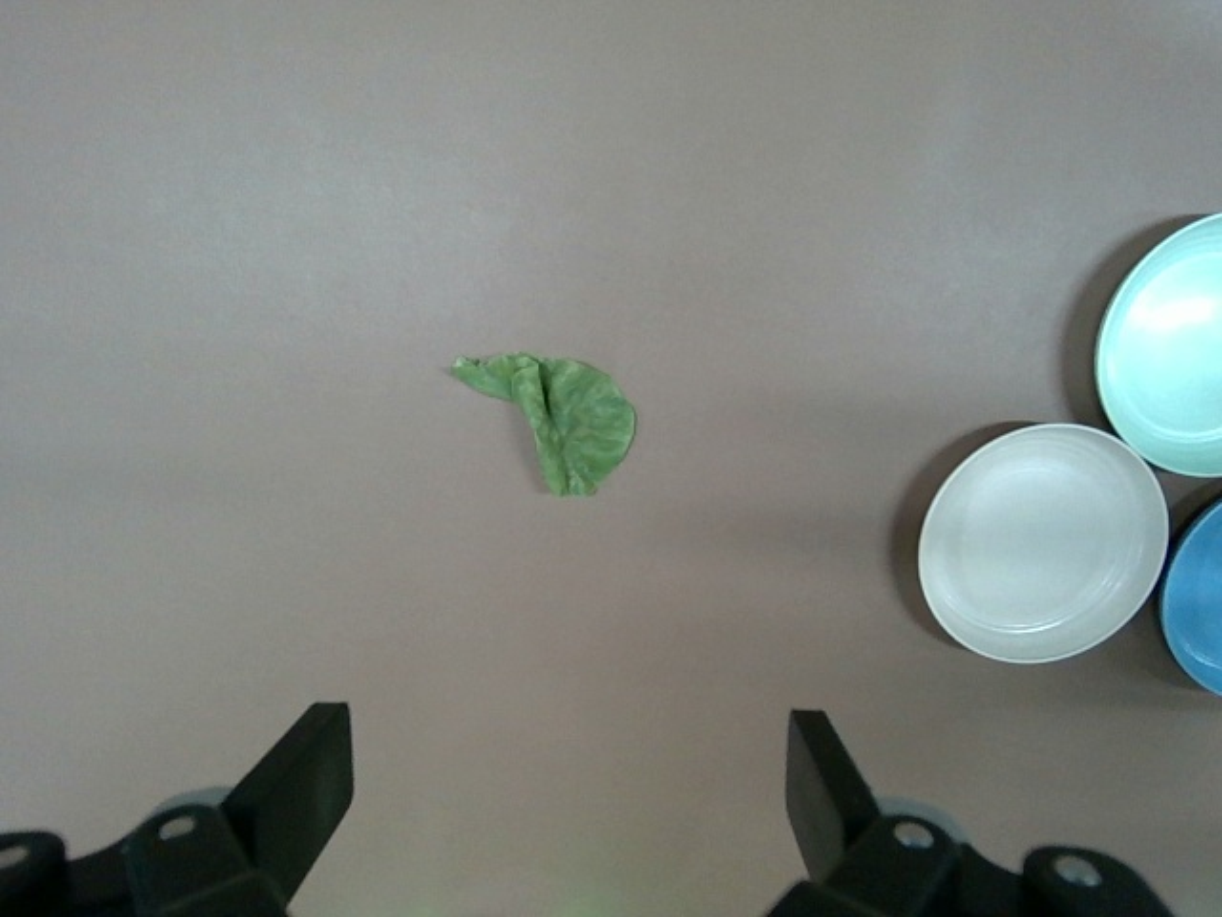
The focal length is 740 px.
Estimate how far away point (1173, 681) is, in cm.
63.2
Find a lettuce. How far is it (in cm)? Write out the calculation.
Position in the image: (564, 415)
Opposite edges: (513, 353), (612, 472)
Apparent size = √((612 - 513)² + (472 - 353)²) = 155 px
True size ≈ 12.0 cm
Distance from the camera = focal length · true size / apparent size = 740 · 12.0 / 155 = 57.3 cm
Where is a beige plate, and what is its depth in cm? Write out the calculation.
Position in the image: (1039, 543)
Opposite edges: (950, 636), (1133, 453)
Apparent size = √((1133 - 950)² + (636 - 453)²) = 259 px
True size ≈ 19.8 cm
Distance from the camera = focal length · true size / apparent size = 740 · 19.8 / 259 = 56.6 cm
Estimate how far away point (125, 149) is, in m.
0.537
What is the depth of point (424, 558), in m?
0.605
